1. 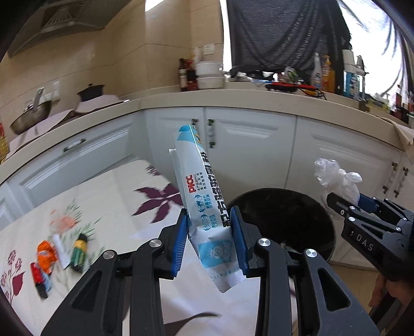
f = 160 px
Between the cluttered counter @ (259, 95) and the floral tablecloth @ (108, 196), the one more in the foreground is the floral tablecloth.
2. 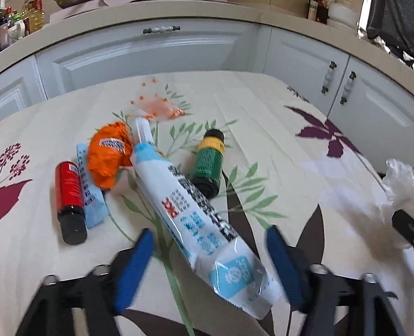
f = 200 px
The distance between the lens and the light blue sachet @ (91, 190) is one hundred thirty-three millimetres.
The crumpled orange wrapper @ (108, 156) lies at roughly one hundred thirty-two millimetres from the camera.
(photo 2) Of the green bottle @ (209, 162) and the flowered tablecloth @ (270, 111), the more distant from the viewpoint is the flowered tablecloth.
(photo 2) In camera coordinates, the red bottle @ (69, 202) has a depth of one hundred twelve millimetres.
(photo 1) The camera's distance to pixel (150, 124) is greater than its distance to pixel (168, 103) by one hundred fifty-four millimetres.
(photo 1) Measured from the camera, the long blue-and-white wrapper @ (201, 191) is one hundred eighteen millimetres away.
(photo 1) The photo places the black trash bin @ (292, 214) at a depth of three hundred ninety-eight millimetres.
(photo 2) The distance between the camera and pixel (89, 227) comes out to one hundred twenty millimetres.
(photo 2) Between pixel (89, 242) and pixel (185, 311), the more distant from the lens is pixel (89, 242).
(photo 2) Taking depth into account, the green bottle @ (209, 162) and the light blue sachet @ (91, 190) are ninety-seven millimetres apart.
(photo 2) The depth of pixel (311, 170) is one hundred seventy-eight millimetres.
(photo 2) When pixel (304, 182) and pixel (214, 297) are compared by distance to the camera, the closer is pixel (214, 297).
